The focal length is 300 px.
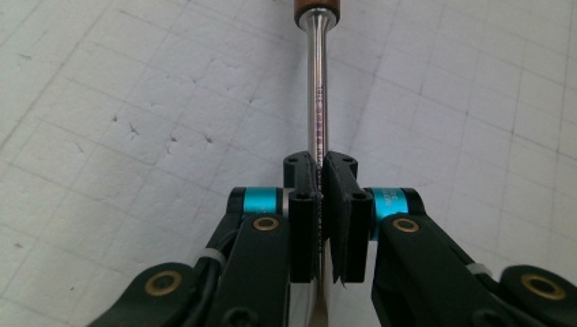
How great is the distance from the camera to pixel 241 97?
13.0 cm

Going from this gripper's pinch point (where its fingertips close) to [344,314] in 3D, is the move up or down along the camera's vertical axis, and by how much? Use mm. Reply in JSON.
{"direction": "down", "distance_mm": 46}

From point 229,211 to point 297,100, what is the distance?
0.071m

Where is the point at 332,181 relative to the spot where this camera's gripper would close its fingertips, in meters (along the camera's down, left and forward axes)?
(-0.002, -0.003, -0.027)

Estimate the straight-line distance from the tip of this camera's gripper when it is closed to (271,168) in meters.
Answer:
0.020

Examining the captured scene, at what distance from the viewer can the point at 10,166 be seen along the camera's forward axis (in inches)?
4.42

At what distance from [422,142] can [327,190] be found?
0.221ft

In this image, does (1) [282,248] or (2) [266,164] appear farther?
(2) [266,164]

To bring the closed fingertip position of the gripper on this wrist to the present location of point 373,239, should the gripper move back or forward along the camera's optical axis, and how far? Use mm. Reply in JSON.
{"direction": "back", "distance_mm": 34}

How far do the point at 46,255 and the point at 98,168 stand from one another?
0.035 meters

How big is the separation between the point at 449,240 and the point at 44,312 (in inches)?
5.13

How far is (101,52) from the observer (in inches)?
5.07

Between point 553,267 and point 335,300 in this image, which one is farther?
point 553,267

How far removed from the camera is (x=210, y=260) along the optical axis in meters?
0.064

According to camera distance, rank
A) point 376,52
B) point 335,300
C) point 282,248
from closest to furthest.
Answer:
point 282,248 → point 335,300 → point 376,52

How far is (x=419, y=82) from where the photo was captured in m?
0.143

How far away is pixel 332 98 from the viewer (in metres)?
0.135

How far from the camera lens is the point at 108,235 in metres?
0.110

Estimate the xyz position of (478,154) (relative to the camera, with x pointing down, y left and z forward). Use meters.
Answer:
(-0.004, -0.088, 0.136)

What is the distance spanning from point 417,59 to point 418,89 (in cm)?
1.7

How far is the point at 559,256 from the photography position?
12.7 centimetres

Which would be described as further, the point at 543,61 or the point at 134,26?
the point at 543,61

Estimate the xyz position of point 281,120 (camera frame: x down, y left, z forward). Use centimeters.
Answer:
(-1.9, 0.3, 12.9)

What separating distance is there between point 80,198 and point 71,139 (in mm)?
25

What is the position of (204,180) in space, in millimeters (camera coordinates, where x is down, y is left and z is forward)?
(7, 34, 119)

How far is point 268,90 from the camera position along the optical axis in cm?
13.3

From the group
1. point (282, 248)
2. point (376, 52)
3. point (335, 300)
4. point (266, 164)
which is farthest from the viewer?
point (376, 52)
